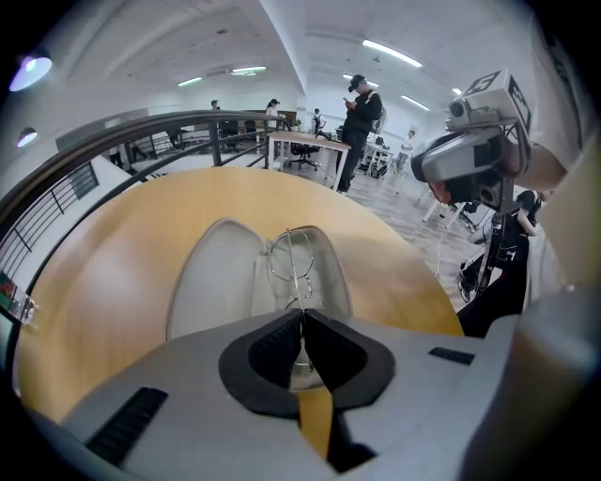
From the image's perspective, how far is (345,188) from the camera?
2013 millimetres

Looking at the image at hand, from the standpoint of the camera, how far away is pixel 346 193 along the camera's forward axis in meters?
2.14

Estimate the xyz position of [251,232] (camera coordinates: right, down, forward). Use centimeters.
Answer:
(-6.4, -0.9, 17.6)

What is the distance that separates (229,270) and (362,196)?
8.418 feet

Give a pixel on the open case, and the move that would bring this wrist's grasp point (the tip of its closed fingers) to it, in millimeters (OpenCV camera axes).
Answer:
(211, 282), offset (-90, -14, 5)

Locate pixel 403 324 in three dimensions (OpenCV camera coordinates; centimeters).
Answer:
(13.0, 10.8, 14.1)

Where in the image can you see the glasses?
[287, 266]

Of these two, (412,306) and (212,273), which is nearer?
(212,273)

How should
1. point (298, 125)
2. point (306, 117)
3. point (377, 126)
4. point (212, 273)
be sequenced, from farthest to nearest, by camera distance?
point (306, 117), point (298, 125), point (377, 126), point (212, 273)

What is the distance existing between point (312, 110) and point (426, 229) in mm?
5677

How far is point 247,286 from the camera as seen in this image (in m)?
0.14

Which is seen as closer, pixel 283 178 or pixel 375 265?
pixel 375 265

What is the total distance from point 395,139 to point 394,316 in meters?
6.91

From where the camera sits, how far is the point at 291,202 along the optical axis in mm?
304

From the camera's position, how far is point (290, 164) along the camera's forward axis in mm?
3009

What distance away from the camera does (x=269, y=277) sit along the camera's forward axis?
0.507 feet

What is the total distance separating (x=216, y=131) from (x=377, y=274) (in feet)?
4.09

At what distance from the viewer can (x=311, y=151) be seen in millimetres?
2774

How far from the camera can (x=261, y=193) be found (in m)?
0.32
